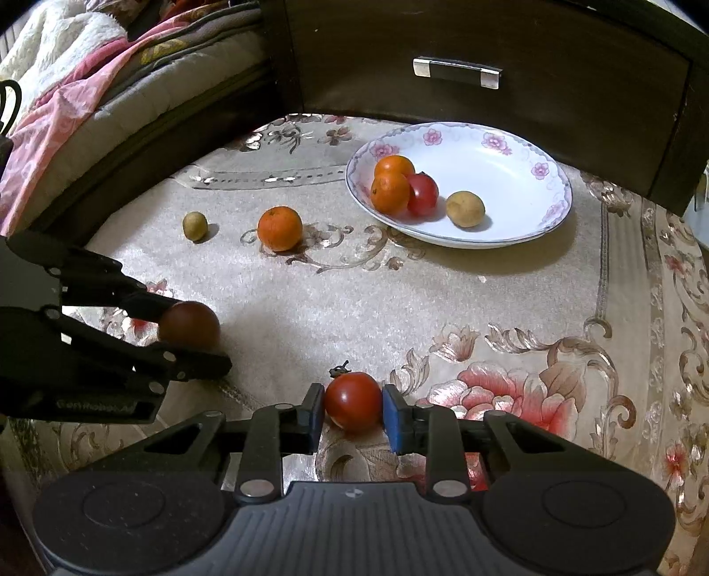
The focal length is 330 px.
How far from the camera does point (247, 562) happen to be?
0.037 metres

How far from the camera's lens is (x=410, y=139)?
28.3 cm

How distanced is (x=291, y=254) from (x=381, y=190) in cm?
8.4

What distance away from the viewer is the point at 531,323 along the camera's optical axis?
0.595 ft

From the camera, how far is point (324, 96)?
1.205 ft

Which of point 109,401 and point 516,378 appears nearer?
point 109,401

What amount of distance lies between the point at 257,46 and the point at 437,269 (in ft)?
1.403

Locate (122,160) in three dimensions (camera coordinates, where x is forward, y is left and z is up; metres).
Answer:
(0.278, 0.272, 0.177)

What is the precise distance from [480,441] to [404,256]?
0.166m

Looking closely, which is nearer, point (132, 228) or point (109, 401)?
point (109, 401)

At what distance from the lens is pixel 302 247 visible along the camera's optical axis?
24.7cm

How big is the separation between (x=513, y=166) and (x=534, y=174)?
0.023 m

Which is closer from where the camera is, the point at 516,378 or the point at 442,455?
the point at 442,455

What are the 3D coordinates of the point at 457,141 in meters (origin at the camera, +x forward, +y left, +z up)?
(0.281, -0.099, 0.168)

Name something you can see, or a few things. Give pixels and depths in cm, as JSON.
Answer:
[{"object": "red tomato", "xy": [352, 400], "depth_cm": 13.1}]

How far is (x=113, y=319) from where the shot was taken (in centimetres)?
22.7

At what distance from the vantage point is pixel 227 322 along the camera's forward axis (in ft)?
0.704

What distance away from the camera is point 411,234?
196 mm
